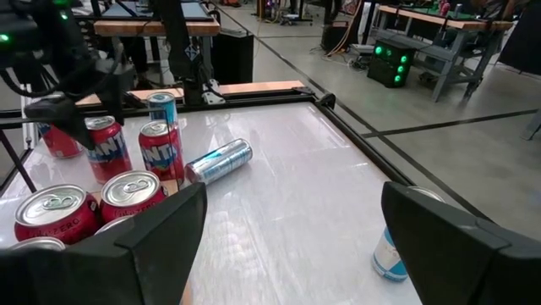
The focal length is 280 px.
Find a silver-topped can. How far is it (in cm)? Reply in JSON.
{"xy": [133, 191], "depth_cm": 27.2}
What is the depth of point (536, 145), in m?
2.65
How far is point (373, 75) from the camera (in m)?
4.00
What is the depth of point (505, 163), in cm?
235.7
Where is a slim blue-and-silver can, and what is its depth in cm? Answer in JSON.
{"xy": [387, 263], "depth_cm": 37.6}
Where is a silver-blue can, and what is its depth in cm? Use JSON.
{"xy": [211, 166], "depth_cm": 50.5}
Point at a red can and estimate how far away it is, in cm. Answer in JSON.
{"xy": [107, 156], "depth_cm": 47.1}
